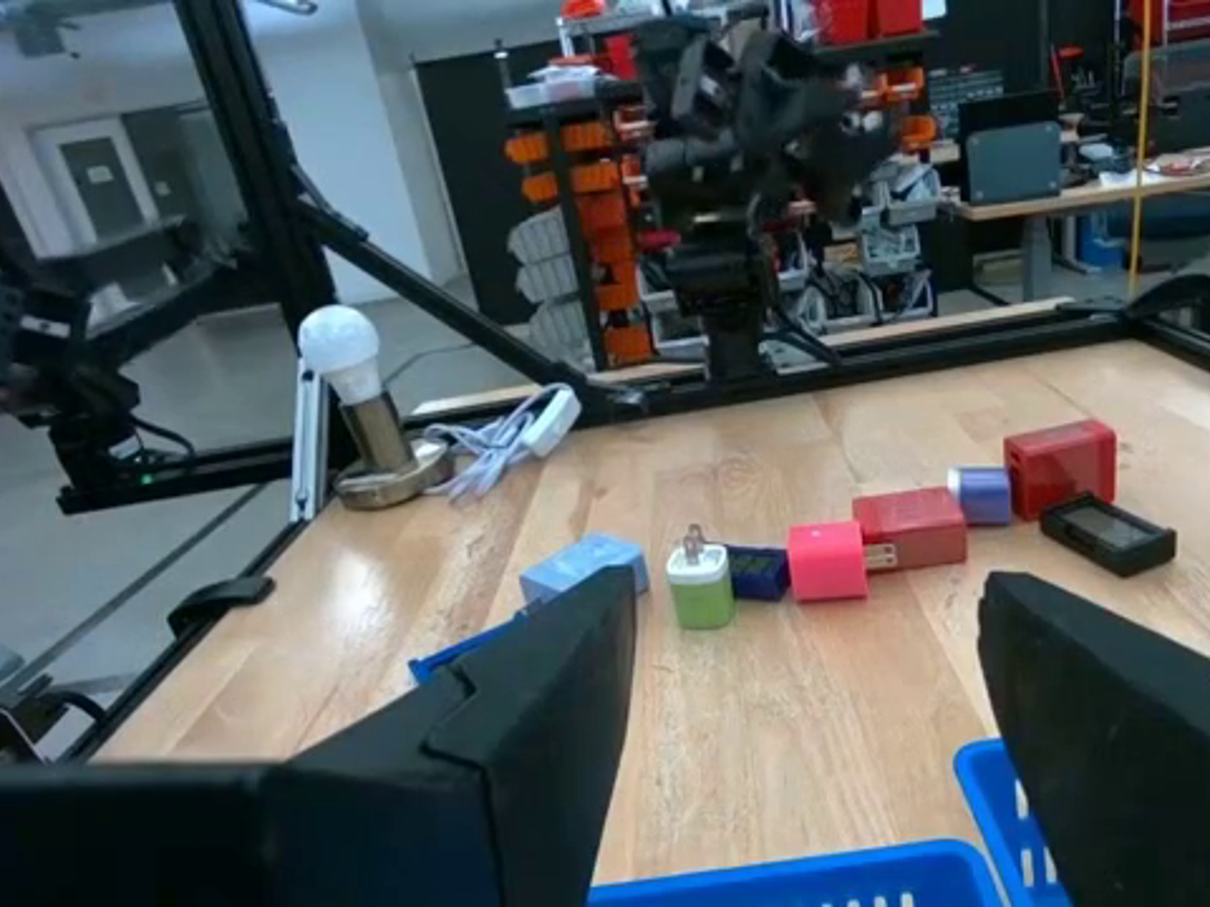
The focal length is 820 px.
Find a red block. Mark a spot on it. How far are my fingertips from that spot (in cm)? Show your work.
Where the fingertips would meet: pixel (803, 596), depth: about 10.9 cm
Red block: pixel (1060, 457), depth: about 45.4 cm
Forward = object depth - fingertip depth = 45.4 - 10.9 = 34.5 cm
Right of the fingertips: about 17.7 cm
Down from the fingertips: about -1.9 cm
Total distance = sqrt(forward^2 + right^2 + down^2) = sqrt(34.5^2 + 17.7^2 + (-1.9)^2) = 38.8 cm
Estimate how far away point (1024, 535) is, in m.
0.456
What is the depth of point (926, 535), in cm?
43.1
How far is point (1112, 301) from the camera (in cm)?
77.3
